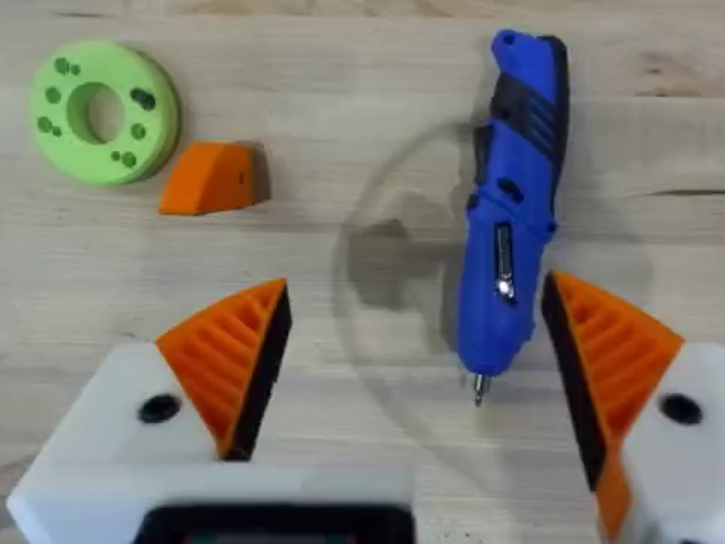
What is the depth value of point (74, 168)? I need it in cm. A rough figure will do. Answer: 36cm.
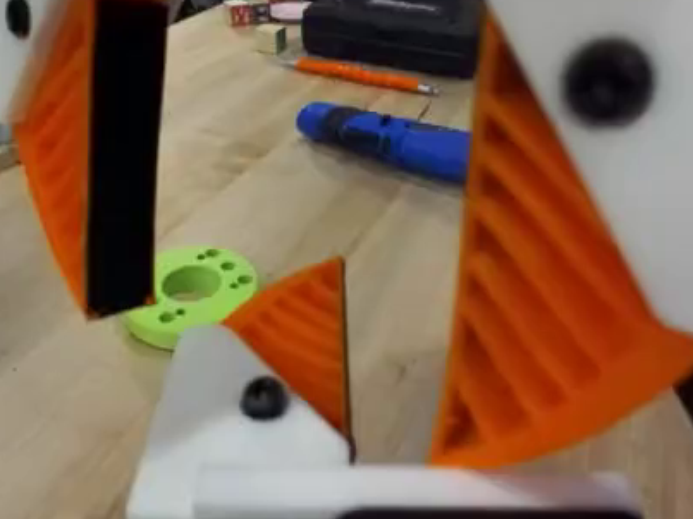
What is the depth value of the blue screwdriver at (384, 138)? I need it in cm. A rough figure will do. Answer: 57cm.
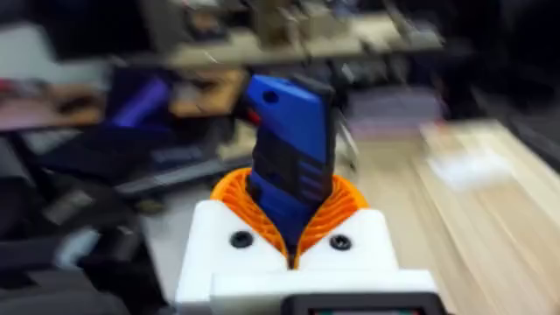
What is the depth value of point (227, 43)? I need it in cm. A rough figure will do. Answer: 229cm.
